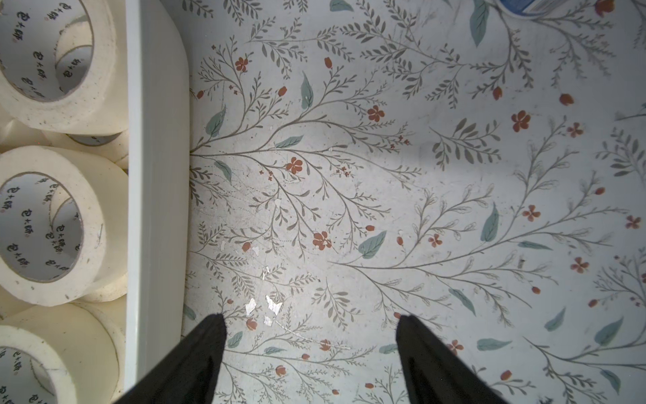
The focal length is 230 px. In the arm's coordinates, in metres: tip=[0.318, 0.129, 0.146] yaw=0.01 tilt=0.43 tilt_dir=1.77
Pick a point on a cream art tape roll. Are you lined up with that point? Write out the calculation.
Cream art tape roll: pixel (64, 257)
Going straight down, the gripper lands at: (327, 246)
Error right in the picture ≈ -0.243 m
Error up in the picture ≈ -0.006 m
Picture right, in the arm's axes = (cos(yaw), sin(yaw)) = (cos(0.01), sin(0.01)) = (1.000, 0.010)
Picture up, in the arm's axes = (-sin(yaw), cos(yaw)) = (-0.010, 1.000)
Move = error right · picture right + error up · picture up = -0.243 · (1.000, 0.010) + (-0.006) · (-0.010, 1.000) = (-0.243, -0.008) m
New position = tip + move = (0.318, 0.129) + (-0.243, -0.008) = (0.075, 0.121) m
Distance to move = √((-0.243)² + (-0.008)²) = 0.243 m
Lined up (within 0.02 m)? 0.243 ≥ 0.02, so no
